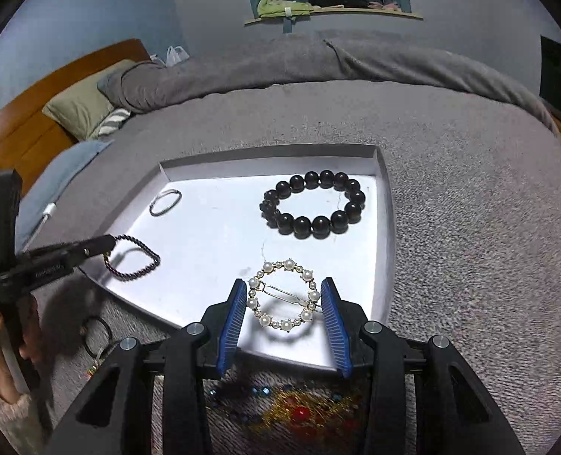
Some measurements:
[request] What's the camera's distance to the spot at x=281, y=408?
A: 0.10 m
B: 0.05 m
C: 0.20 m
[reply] A
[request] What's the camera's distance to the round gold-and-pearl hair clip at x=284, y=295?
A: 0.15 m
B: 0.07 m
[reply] A
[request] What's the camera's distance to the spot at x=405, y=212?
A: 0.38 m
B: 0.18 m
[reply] B
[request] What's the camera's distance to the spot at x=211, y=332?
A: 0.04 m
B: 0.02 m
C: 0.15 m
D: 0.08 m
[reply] D
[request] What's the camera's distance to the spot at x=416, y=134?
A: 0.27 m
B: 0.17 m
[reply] A
